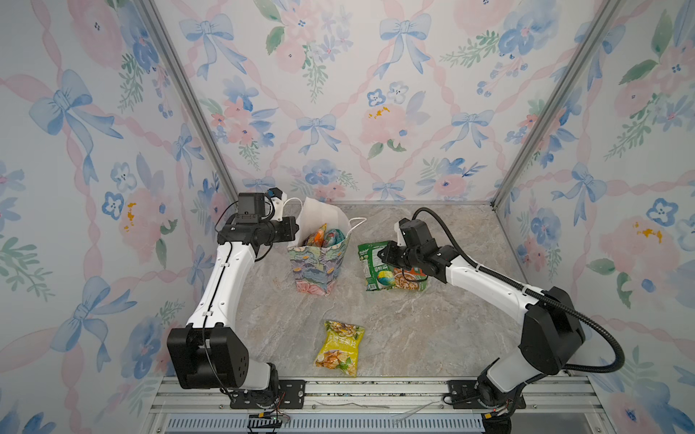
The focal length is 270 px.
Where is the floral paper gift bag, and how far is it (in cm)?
(317, 270), 83.9 cm
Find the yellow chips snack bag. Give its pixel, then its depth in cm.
(339, 349), 80.1 cm
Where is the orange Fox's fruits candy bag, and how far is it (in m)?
(317, 238), 0.886 m
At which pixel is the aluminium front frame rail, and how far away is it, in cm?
(333, 405), 74.2 cm
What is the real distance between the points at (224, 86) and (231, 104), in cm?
5.8
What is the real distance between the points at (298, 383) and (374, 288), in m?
0.352
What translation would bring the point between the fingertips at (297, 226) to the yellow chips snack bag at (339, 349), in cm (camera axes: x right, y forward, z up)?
13.0, -2.2, -36.3
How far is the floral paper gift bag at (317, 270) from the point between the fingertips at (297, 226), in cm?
14.9
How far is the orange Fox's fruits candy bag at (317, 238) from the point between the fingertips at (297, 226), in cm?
9.1
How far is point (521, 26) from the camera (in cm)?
75.6
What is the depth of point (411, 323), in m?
0.891
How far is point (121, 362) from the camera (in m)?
0.631
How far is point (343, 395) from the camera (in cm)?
76.7
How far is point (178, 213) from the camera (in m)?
0.856
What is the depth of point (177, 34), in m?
0.762
